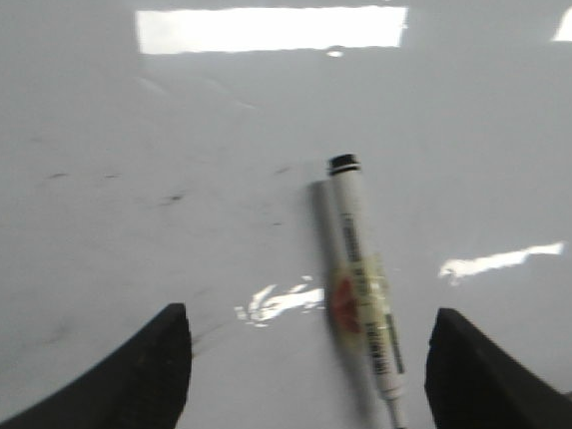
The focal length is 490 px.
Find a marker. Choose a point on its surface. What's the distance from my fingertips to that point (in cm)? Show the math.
Where the fingertips would meet: pixel (312, 340), depth ≈ 11.6 cm
Marker: pixel (367, 275), depth ≈ 23.3 cm
Forward = object depth - fingertip depth = 23.3 - 11.6 = 11.7 cm
Right of the fingertips ≈ 2.6 cm
Down from the fingertips ≈ 0.3 cm
Straight-line distance = √(forward² + right² + down²) = √(11.7² + 2.6² + 0.3²) = 12.0 cm
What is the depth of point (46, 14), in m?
0.222
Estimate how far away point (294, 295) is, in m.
0.234
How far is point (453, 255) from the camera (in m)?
0.268
